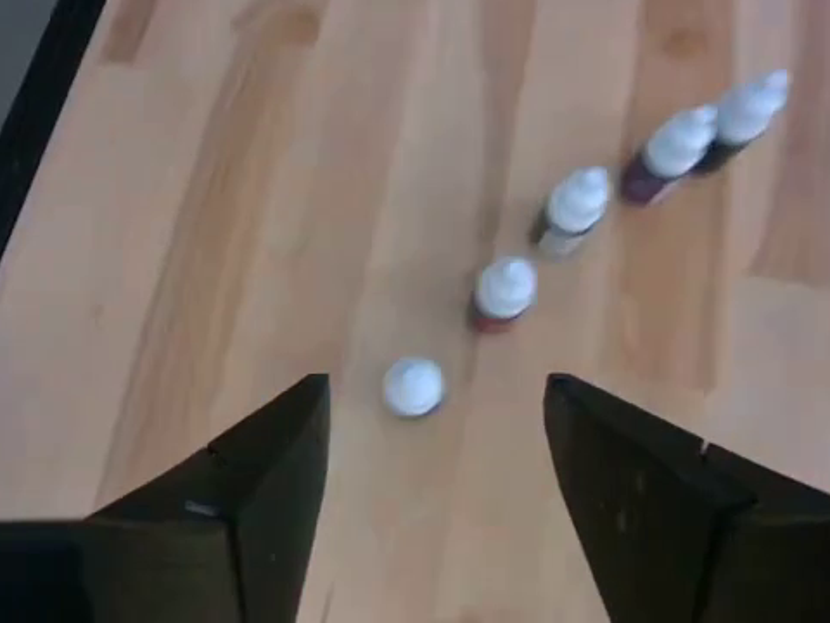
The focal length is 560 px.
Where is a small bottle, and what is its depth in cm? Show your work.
Pixel: (673, 149)
Opposite edges: (629, 202), (713, 105)
Apparent size = √((713 − 629)² + (202 − 105)²) = 128 px
Actual size ≈ 4.6 cm
Depth = focal length × actual size ÷ apparent size = 560 × 4.6 ÷ 128 = 20.1 cm
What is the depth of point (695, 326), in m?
0.207
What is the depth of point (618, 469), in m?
0.083
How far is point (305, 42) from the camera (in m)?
0.241
